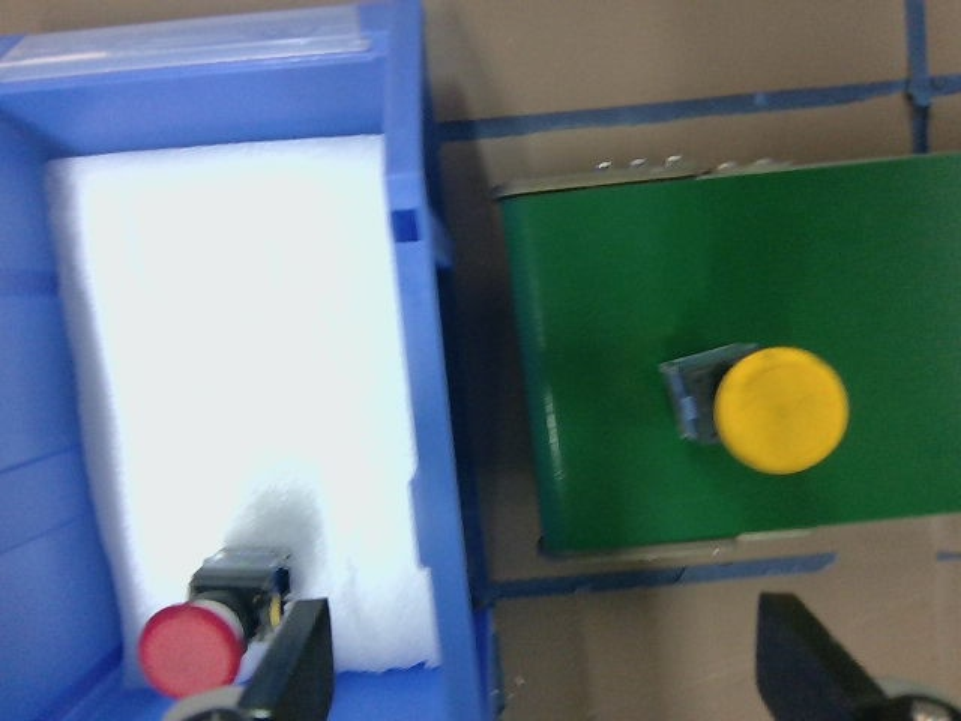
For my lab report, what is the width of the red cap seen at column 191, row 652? Something like 36 mm.
